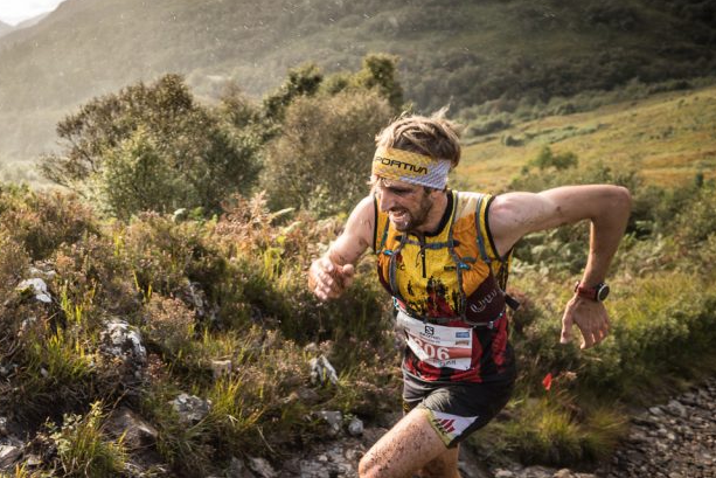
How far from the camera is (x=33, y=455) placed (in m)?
3.11

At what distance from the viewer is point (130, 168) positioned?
11.8 meters

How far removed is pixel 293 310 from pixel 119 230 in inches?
87.3

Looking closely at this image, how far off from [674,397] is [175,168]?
45.1 feet

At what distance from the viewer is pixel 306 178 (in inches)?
1190

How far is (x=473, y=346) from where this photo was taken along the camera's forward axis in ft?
10.9

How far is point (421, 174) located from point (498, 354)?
3.75ft

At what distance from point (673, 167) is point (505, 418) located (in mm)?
43757

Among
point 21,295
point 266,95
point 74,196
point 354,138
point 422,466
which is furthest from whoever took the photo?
point 266,95

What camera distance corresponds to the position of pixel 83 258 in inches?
197

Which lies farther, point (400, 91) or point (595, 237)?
point (400, 91)

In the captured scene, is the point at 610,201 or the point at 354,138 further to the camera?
the point at 354,138

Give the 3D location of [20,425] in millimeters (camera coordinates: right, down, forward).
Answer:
(-2144, 1180, 3313)

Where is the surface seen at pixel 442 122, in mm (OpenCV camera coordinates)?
(462, -650, 3384)

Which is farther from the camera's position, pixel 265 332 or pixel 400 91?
pixel 400 91

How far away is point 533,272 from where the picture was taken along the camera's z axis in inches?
481

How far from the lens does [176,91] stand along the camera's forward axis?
23.3 meters

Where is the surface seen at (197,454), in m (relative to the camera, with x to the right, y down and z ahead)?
(-1.08, 1.45, 3.62)

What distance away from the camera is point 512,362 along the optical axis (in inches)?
136

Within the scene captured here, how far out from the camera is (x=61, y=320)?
13.9ft

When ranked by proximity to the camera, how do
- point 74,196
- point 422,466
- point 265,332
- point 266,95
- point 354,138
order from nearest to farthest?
point 422,466 < point 265,332 < point 74,196 < point 354,138 < point 266,95

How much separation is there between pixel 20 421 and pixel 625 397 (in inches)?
306

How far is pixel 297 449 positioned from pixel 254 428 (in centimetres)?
44
